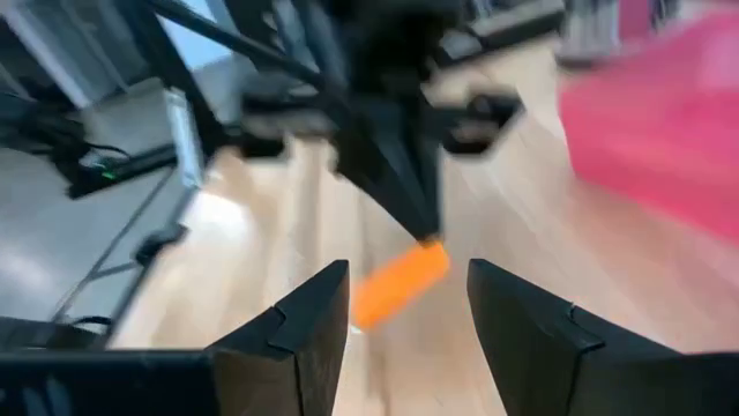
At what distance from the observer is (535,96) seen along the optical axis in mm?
413

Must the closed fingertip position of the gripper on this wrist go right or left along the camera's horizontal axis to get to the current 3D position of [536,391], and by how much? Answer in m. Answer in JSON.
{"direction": "right", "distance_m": 0.021}

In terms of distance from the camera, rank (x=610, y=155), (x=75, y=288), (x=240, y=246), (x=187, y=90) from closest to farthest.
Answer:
(x=610, y=155), (x=240, y=246), (x=187, y=90), (x=75, y=288)

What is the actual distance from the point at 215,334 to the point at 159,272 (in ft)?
0.442

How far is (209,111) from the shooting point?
1.885 ft

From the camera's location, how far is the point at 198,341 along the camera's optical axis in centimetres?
27.8

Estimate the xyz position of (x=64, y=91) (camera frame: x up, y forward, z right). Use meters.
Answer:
(1.380, 4.320, -3.605)

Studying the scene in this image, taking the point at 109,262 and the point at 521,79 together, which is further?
the point at 109,262

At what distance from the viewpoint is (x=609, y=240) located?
236 mm

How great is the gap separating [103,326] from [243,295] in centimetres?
13.7

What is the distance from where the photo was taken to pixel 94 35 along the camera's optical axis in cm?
413.3

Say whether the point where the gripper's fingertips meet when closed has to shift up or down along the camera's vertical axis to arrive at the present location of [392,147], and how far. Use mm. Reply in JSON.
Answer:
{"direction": "up", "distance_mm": 52}

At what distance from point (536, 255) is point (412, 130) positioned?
0.119 m

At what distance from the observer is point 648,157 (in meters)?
0.227

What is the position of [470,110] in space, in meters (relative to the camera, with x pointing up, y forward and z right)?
(0.064, 0.240, 0.064)

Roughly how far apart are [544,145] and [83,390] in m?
0.364

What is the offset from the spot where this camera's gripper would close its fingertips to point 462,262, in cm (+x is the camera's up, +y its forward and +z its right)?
(-1.8, 15.1, 5.3)

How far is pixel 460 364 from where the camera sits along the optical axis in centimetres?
20.3

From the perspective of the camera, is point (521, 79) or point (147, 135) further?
point (147, 135)

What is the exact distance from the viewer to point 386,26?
19.9 cm

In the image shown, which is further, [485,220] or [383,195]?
[485,220]

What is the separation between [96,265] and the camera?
7.295ft

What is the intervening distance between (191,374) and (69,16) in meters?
5.541

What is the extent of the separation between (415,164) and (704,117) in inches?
10.46

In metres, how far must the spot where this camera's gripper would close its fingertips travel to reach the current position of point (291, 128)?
0.130

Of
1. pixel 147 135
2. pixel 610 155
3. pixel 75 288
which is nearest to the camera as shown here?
pixel 610 155

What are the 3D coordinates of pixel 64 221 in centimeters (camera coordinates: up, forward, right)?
(-9.1, 293.8, -245.2)
